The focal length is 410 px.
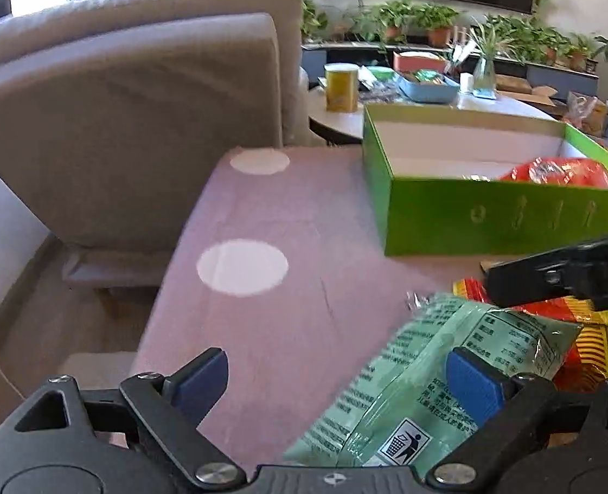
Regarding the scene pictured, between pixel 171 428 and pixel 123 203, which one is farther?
pixel 123 203

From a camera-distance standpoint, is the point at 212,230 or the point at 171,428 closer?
the point at 171,428

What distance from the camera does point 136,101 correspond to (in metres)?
0.498

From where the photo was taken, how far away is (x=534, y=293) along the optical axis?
13.3 cm

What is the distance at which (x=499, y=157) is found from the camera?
1.513 ft

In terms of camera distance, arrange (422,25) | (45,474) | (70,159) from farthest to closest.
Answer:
(422,25) > (70,159) > (45,474)

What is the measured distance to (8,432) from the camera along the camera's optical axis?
0.189 feet

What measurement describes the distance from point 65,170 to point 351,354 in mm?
599

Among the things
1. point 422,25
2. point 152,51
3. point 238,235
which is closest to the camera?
point 238,235

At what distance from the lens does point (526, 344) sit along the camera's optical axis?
14.4 centimetres

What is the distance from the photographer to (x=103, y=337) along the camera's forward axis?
91.7cm

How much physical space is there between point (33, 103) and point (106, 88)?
12.2 centimetres

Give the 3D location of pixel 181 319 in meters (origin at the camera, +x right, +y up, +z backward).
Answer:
(-0.083, -0.048, -0.262)

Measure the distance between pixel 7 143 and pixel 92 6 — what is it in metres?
0.252

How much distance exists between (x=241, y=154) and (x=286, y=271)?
9.40 inches

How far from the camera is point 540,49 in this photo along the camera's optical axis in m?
2.134

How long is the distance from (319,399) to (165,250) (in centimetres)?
72.6

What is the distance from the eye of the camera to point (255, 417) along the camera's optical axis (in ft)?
0.659

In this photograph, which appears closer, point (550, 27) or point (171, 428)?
point (171, 428)

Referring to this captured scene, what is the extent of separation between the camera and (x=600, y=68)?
219.2cm

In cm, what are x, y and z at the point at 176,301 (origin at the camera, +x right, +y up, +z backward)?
(-9.1, -3.8, -27.7)

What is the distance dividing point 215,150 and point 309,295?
393 millimetres

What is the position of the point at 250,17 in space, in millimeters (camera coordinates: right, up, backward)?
(-73, 296, -463)
